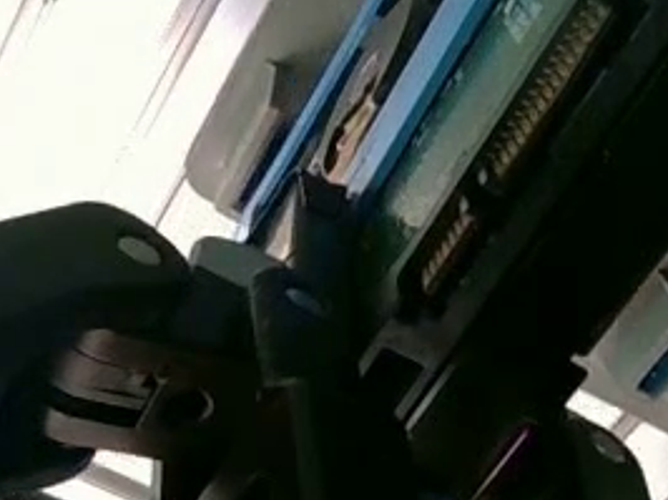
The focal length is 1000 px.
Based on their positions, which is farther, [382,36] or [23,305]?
[382,36]

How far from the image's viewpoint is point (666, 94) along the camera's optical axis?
0.342 feet

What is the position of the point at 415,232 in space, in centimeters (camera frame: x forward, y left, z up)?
(12.6, -1.0, 0.2)

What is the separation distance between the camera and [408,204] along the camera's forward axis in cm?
13.5

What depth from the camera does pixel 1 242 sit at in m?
0.100

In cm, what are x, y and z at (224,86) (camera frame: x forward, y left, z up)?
(30.3, 3.3, 4.8)

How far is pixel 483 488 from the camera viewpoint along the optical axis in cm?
12.5

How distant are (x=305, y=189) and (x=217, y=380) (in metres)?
0.055

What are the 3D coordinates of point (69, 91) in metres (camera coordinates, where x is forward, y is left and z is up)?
(0.304, 0.079, 0.047)

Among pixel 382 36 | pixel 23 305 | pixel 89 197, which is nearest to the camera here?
pixel 23 305

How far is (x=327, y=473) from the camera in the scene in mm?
85

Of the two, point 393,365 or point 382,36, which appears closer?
point 393,365

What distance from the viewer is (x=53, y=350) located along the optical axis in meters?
0.097

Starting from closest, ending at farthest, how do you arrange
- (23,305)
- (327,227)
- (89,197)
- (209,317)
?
(23,305), (209,317), (327,227), (89,197)

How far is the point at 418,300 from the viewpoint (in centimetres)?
12.0

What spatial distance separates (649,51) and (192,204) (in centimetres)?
22.9

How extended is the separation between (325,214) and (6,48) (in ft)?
0.599

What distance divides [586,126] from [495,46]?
32mm

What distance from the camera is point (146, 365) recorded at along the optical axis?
0.349ft

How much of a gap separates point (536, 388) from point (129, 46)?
21.2cm

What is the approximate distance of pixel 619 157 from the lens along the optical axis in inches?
4.22
